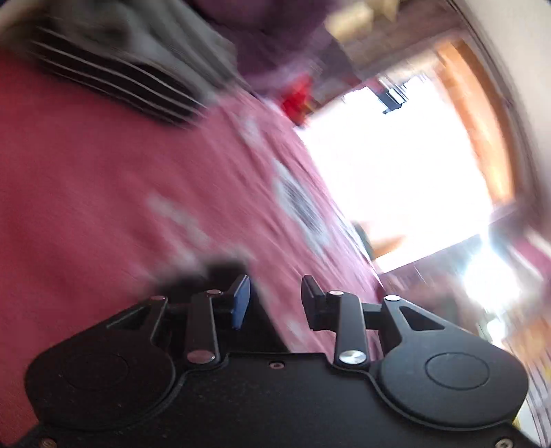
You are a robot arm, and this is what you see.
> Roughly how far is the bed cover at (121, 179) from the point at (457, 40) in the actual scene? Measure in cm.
Approximately 265.1 cm.
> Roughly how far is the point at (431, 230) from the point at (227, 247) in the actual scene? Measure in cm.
Approximately 373.4 cm.
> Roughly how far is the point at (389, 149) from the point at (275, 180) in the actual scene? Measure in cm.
Approximately 331.7 cm.
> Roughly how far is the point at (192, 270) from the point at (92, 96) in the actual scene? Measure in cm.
Approximately 17.4 cm.
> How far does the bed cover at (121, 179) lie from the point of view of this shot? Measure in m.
Approximately 0.164 m.
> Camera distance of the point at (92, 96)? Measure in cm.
Approximately 15.7 cm.
